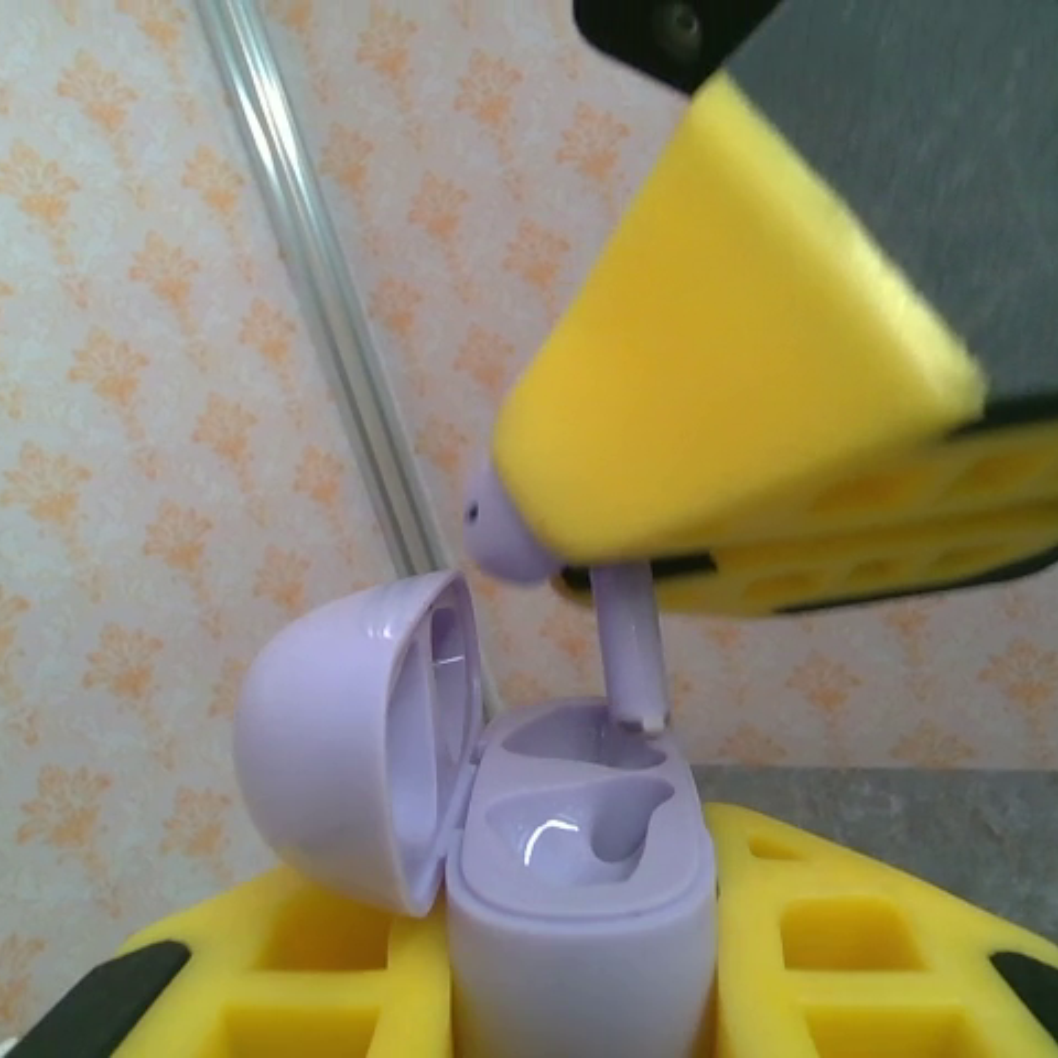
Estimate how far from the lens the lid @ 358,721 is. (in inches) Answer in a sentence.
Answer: The depth of the lid @ 358,721 is 2.3 inches.
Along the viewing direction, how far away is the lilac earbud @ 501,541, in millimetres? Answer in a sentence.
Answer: The lilac earbud @ 501,541 sits 81 millimetres from the camera.
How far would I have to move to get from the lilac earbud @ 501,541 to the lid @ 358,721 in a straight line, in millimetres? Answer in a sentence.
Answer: In the real scene, the lilac earbud @ 501,541 and the lid @ 358,721 are separated by 27 millimetres, point to point.
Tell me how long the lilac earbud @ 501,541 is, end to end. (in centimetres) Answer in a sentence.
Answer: Along its longest axis, the lilac earbud @ 501,541 measures 1.1 centimetres.
